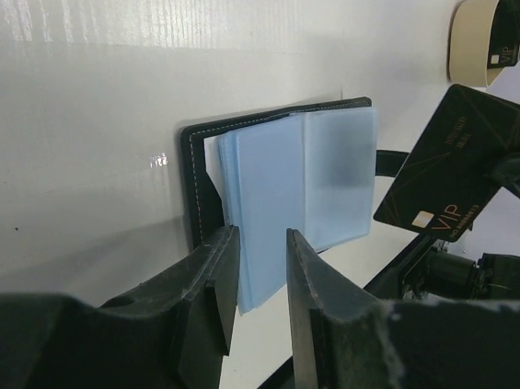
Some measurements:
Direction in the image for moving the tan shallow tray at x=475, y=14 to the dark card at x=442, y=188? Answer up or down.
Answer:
down
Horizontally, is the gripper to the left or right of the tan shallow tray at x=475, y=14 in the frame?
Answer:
left
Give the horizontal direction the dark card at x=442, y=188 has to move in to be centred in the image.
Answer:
left
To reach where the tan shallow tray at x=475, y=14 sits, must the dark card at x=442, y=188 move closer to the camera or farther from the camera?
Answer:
farther
